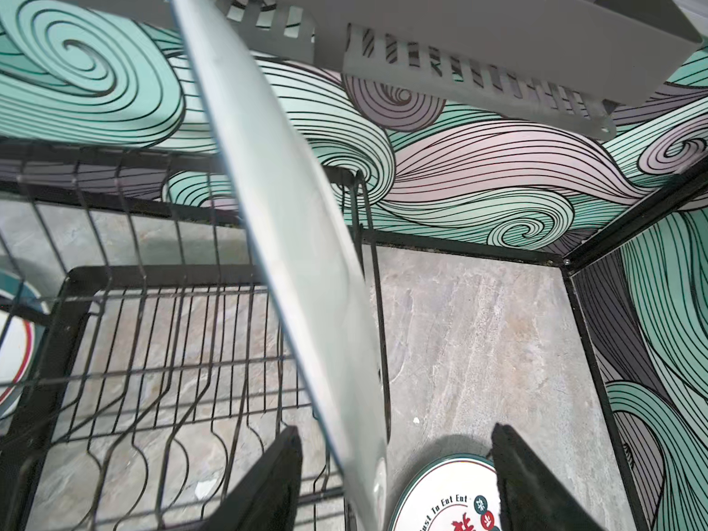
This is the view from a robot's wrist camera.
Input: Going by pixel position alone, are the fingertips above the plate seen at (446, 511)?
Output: Yes
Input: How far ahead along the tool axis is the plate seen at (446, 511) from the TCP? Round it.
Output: About 15 centimeters
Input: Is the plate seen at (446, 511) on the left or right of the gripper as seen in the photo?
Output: Right
